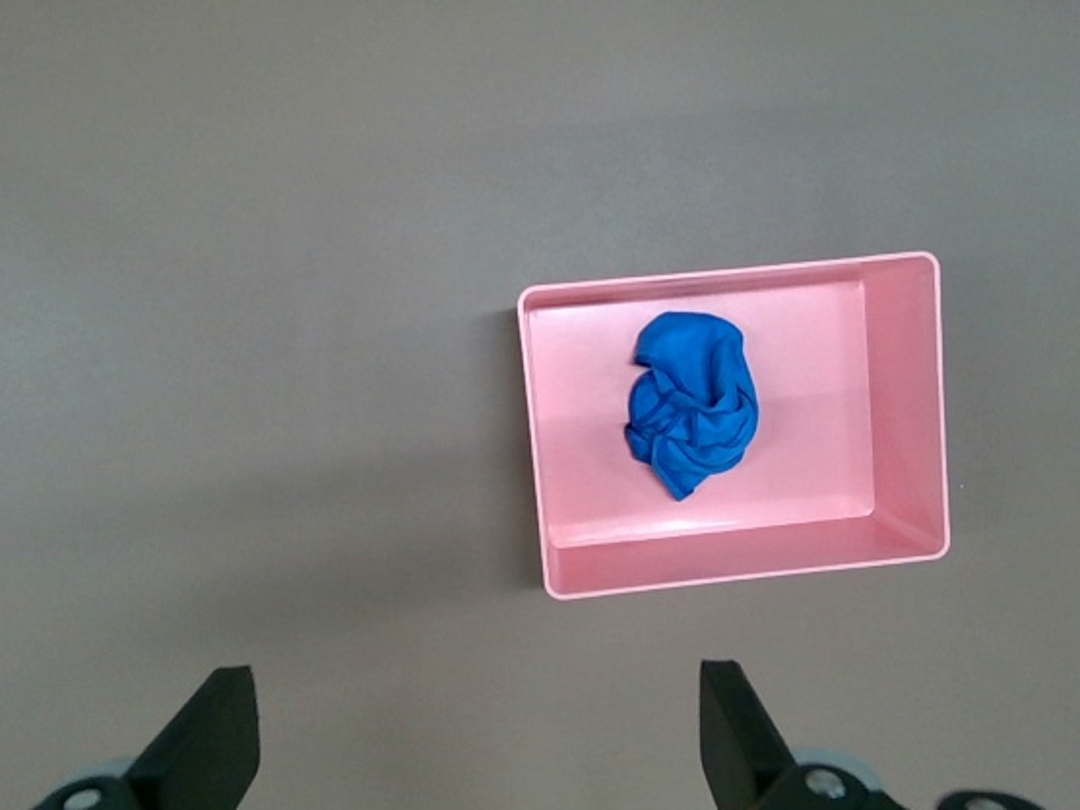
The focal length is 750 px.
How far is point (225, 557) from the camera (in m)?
0.67
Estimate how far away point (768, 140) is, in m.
0.64
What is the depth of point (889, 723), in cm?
70.0
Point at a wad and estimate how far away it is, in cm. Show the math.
Location: (689, 407)
Edge pixels: (687, 497), (700, 313)
Size in the image = √((700 − 687)² + (497 − 313)²) = 184 px
True size ≈ 15.8 cm
Depth = focal length × true size ÷ size in the image = 750 × 15.8 ÷ 184 = 64.4 cm
